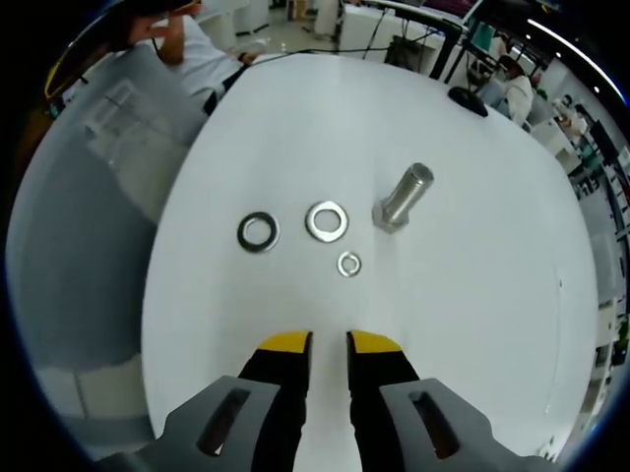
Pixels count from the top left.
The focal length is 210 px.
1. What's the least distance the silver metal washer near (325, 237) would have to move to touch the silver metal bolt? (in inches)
0.9
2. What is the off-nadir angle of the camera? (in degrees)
22
